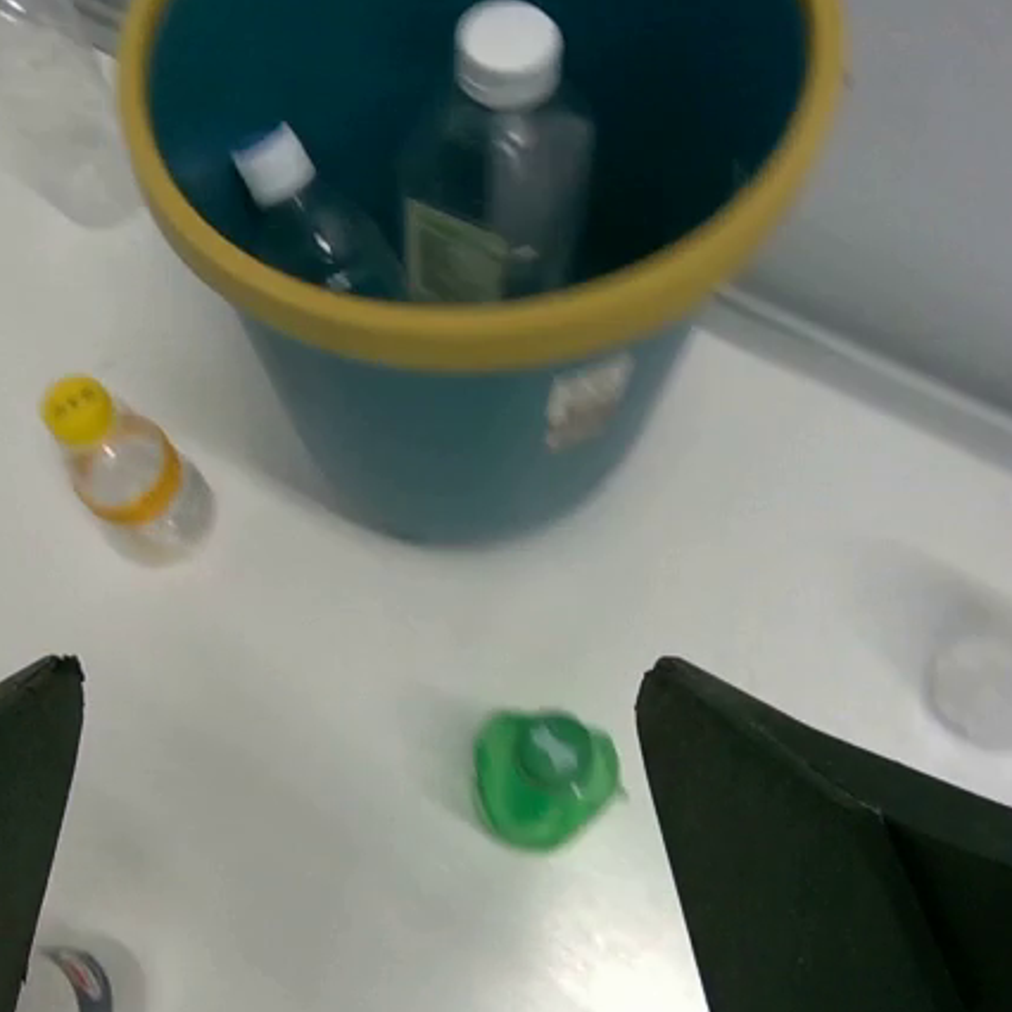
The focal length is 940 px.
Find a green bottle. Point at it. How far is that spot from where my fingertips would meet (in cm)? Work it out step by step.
Where the fingertips would meet: pixel (358, 677), depth ≈ 14.9 cm
Green bottle: pixel (545, 773), depth ≈ 34.4 cm
Forward = object depth - fingertip depth = 34.4 - 14.9 = 19.5 cm
Right of the fingertips ≈ 6.5 cm
Down from the fingertips ≈ 6.4 cm
Total distance = √(forward² + right² + down²) = √(19.5² + 6.5² + 6.4²) = 21.5 cm
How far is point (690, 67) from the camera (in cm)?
38.1
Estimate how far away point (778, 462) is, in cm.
54.3
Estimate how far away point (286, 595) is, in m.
0.54
